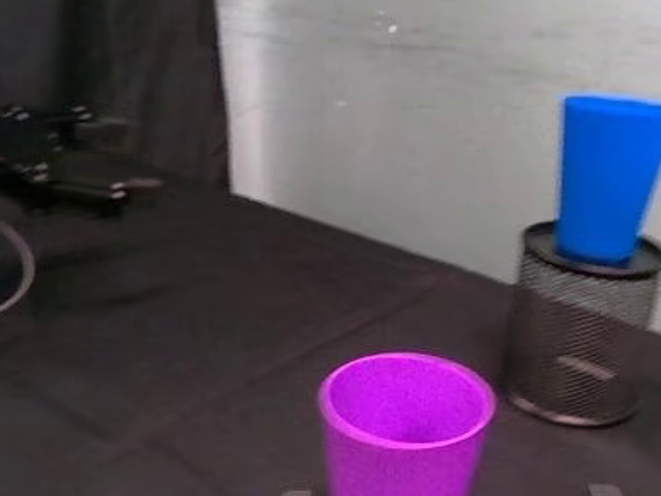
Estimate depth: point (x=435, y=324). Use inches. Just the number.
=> 19.1
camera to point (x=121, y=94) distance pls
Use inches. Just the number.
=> 39.7
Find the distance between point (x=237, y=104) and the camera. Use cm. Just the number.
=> 117.9
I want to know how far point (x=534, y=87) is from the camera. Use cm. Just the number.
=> 82.3
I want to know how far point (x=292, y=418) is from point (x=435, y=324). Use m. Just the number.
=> 0.157
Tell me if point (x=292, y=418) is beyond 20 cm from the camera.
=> yep
